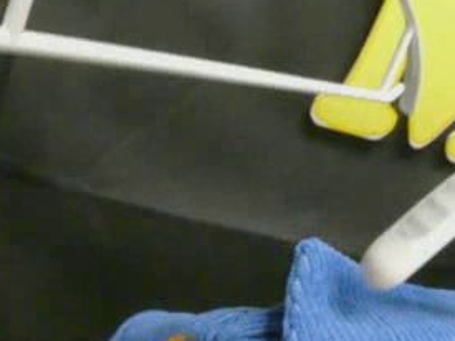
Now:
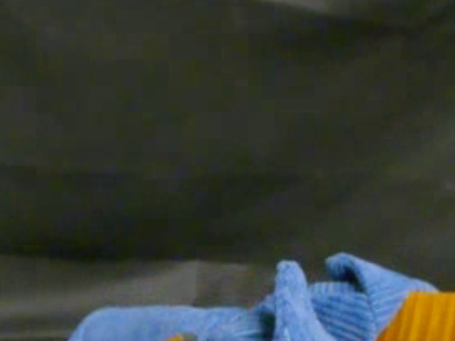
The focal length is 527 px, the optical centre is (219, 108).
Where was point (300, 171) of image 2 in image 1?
out of view
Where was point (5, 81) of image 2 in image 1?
[78, 294]
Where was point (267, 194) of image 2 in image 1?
out of view
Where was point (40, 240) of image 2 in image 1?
out of view
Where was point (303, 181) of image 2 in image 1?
out of view
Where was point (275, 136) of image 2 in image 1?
out of view
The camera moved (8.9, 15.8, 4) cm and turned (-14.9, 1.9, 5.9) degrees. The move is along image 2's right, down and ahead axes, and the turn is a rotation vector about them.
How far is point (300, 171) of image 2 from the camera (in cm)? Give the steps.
Same point in image 1: out of view, so can't triangulate
Depth ≈ 79.7 cm
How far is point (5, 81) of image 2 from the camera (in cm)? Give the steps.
Same point in image 1: (78, 294)
Lens distortion: too large to triangulate
Depth ≈ 63.0 cm
